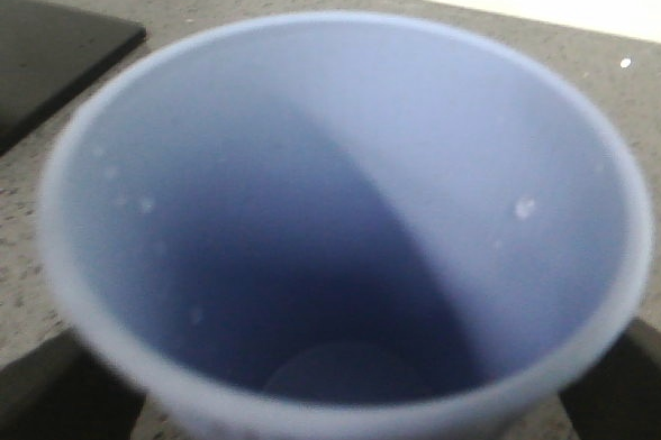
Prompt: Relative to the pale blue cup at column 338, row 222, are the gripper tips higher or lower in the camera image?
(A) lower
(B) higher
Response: A

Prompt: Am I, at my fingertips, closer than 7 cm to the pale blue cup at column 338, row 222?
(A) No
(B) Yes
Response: B

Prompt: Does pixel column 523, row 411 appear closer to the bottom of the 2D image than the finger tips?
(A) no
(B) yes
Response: B

